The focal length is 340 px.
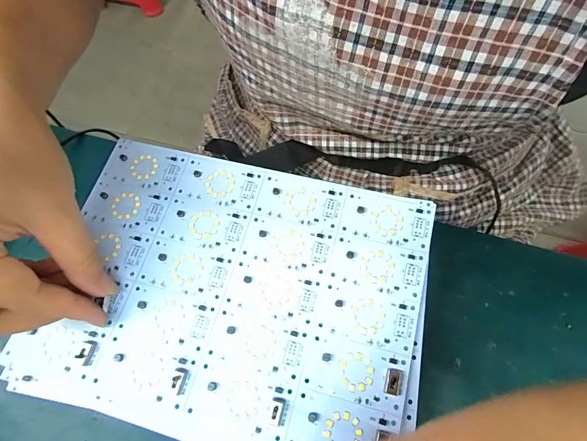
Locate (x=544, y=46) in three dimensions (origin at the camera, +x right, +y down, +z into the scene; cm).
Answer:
(10.6, -7.3, 13.8)

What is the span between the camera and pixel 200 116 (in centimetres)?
148.8

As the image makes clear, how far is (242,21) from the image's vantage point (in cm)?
18.1

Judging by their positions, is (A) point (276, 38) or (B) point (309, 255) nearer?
(A) point (276, 38)

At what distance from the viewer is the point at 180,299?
22.0 cm

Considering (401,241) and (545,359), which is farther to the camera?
(545,359)

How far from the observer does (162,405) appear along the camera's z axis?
0.197 m

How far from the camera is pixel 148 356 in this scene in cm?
20.8

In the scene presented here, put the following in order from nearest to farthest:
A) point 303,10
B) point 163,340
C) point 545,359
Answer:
point 303,10, point 163,340, point 545,359

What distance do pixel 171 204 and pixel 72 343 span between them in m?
0.104

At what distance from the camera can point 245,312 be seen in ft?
0.700

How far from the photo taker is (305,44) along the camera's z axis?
16.8 centimetres

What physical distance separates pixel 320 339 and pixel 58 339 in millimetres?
162

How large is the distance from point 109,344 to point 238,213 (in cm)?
11.3

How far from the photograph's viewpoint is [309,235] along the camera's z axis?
226mm

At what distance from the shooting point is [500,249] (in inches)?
10.79

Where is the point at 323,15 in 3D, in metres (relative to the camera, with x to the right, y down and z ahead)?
(0.014, -0.095, 0.157)

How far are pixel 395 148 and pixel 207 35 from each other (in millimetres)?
1593

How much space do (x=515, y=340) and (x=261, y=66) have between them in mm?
266

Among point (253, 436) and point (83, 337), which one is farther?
point (83, 337)

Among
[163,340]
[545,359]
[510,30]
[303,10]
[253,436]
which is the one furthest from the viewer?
[545,359]

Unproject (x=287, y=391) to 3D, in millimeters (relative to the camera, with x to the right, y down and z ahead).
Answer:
(-3, 98, 194)

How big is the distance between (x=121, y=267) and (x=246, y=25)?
16.9 centimetres
